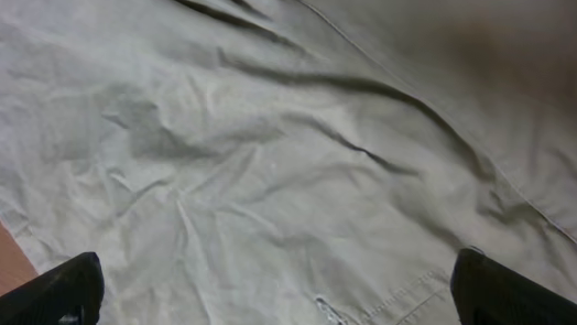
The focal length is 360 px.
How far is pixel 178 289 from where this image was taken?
25.4 cm

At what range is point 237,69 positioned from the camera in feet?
0.774

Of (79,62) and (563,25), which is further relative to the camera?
(79,62)

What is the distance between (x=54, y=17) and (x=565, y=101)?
344 millimetres

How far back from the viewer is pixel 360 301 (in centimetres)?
23.6

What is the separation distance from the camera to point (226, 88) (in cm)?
23.8

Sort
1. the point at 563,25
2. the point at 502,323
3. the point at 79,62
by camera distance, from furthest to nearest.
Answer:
the point at 79,62, the point at 563,25, the point at 502,323

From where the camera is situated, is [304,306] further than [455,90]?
Yes

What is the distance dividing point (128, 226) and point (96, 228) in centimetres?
2.6

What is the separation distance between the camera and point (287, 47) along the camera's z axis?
23.0 centimetres

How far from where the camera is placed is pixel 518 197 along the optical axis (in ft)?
0.714

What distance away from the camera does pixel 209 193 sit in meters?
0.245

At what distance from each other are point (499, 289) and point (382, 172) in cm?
15.0

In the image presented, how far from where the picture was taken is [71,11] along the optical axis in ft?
0.822

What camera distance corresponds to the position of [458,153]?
0.723 feet

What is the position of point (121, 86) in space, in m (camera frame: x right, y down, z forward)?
(-0.120, -0.054, 0.249)

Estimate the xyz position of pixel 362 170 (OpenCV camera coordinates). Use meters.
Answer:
(0.047, 0.005, 0.229)

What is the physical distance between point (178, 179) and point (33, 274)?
14.6 cm

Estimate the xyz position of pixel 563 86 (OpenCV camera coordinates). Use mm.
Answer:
(158, -44, 209)

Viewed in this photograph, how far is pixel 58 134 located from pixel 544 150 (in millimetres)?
326

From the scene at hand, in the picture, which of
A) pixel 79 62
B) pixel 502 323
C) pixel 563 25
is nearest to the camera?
pixel 502 323

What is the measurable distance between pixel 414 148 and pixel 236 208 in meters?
0.122

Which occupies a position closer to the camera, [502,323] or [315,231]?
[502,323]
